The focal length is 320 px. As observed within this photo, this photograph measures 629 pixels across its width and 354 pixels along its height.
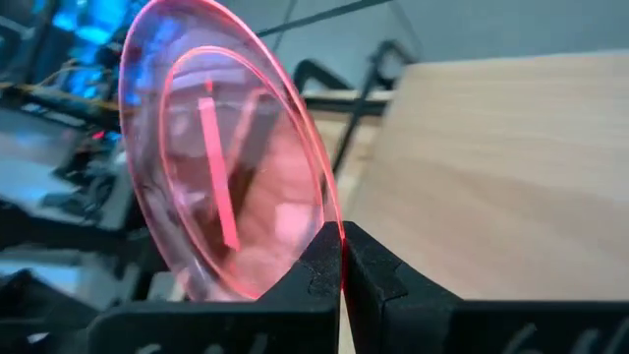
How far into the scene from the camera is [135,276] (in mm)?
901

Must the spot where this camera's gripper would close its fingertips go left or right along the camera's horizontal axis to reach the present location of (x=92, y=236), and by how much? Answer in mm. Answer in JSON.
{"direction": "left", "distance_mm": 403}

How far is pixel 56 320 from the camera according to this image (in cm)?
25.5

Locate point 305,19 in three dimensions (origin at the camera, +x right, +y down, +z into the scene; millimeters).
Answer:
(-53, -1258, 2492)

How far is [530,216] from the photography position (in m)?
0.167

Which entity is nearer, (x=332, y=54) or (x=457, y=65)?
(x=457, y=65)

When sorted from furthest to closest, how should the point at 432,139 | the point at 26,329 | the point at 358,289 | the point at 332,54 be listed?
the point at 332,54, the point at 26,329, the point at 432,139, the point at 358,289

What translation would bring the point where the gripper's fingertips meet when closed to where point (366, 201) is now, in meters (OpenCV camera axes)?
(0.032, -0.001, 0.144)

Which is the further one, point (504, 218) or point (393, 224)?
point (393, 224)

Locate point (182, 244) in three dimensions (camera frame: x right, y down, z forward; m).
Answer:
(-0.077, 0.038, 0.188)

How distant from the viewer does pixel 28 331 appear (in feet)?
0.822

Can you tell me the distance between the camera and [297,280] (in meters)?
0.065

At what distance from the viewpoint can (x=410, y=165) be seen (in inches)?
9.15

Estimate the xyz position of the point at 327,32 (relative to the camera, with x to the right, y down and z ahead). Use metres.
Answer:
(0.109, -1.008, 2.186)

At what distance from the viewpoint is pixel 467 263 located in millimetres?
184

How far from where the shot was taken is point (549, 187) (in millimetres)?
165

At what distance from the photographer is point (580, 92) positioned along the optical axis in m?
0.165

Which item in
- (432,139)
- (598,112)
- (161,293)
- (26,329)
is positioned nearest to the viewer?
(598,112)

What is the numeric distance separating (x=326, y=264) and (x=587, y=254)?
0.477 ft

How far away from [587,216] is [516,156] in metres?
0.045

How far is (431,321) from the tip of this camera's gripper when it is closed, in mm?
66

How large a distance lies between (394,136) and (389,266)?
7.56 inches

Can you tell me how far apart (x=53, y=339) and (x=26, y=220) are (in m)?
0.360

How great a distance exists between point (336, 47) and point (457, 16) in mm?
824

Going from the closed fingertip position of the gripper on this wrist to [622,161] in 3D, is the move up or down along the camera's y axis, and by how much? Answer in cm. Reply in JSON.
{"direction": "up", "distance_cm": 2.7}

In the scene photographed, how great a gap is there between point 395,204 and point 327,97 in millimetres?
364

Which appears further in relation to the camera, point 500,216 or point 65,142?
point 65,142
